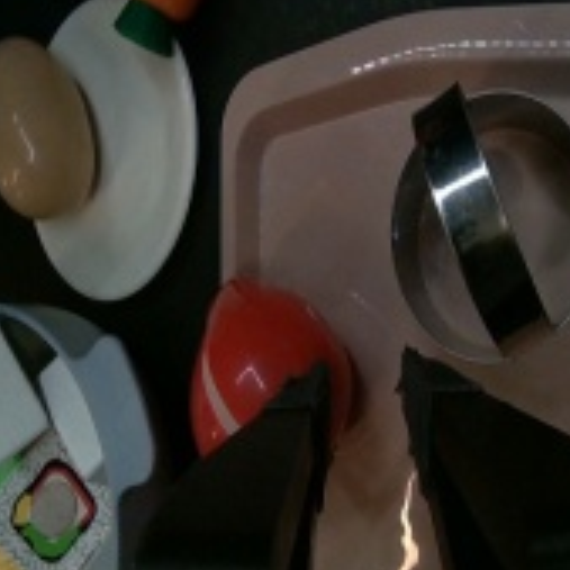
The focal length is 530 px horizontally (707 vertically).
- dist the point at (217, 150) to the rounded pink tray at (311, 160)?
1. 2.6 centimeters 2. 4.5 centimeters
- 2. 4.5 centimeters
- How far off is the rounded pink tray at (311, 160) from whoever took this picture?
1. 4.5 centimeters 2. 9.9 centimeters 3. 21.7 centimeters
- 3. 21.7 centimeters
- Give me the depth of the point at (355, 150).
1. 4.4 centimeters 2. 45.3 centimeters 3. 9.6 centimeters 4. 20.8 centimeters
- 4. 20.8 centimeters
